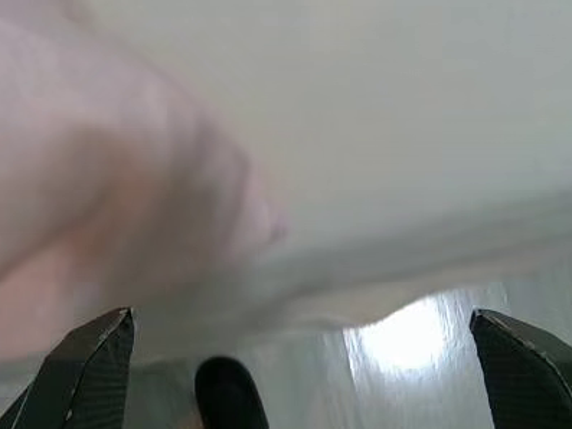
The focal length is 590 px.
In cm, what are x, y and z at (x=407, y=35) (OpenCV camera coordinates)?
(4.4, -6.5, 22.1)

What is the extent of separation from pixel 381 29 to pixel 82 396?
0.180 meters

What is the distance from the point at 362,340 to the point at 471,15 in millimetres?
480

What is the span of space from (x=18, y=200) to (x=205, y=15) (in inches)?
3.71

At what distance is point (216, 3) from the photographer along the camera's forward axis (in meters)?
0.218

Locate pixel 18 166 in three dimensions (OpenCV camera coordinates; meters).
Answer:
(-0.085, -0.015, 0.182)

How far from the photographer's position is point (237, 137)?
0.697ft

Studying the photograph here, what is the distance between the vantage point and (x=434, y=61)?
220 mm

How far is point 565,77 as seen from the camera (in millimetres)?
220

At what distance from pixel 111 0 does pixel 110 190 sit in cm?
7.0

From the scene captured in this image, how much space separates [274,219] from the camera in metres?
0.220

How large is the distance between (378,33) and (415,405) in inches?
20.41

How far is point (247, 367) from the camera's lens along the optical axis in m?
0.640

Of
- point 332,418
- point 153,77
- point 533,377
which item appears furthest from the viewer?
point 332,418

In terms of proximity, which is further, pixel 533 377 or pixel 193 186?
pixel 193 186

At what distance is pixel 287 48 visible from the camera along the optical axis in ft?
0.716

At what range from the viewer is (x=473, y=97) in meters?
0.219

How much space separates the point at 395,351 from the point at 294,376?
0.116 m

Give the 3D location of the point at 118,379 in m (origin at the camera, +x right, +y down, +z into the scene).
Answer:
(-0.029, 0.029, 0.100)

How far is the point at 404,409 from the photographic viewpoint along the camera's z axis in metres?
0.644

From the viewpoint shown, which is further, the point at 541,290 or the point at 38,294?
the point at 541,290

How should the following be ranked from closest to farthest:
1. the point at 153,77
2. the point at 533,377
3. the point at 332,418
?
the point at 533,377 → the point at 153,77 → the point at 332,418
